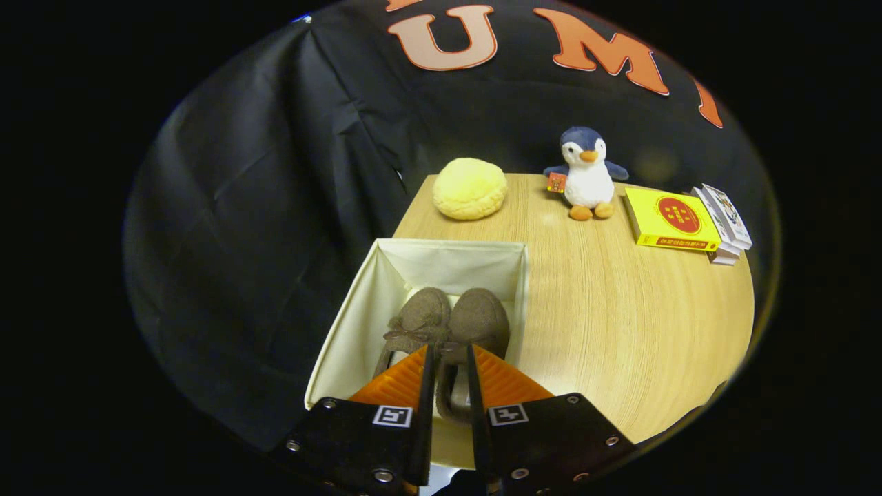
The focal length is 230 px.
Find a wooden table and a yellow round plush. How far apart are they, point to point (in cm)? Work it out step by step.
Wooden table: pixel (621, 324), depth ≈ 28.4 cm
Yellow round plush: pixel (469, 188), depth ≈ 42.7 cm
Gap in the image plane ≈ 38.1 cm
Depth gap = 42.7 - 28.4 = 14.3 cm
Total distance = sqrt(gap in the image plane^2 + depth gap^2) = sqrt(38.1^2 + 14.3^2) = 40.7 cm
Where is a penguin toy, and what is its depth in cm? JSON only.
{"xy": [585, 172], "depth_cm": 37.2}
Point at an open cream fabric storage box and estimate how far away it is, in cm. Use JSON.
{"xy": [451, 248], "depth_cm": 25.8}
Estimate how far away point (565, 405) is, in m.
0.064
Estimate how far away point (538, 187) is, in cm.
53.2
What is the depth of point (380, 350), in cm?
29.3
